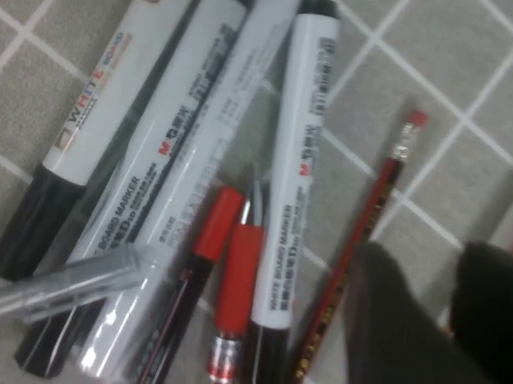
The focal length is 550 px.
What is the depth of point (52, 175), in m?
0.182
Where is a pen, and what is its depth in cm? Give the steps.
Position in the image: (245, 243)
Opposite edges: (223, 279), (253, 284)
Span in pixels = √((253 - 223)² + (284 - 279)²) = 30 px
Actual span ≈ 1.1 cm
Distance = focal length · actual span / span in pixels = 550 · 1.1 / 30 = 20.2 cm
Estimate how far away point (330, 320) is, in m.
0.218
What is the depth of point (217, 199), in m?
0.200
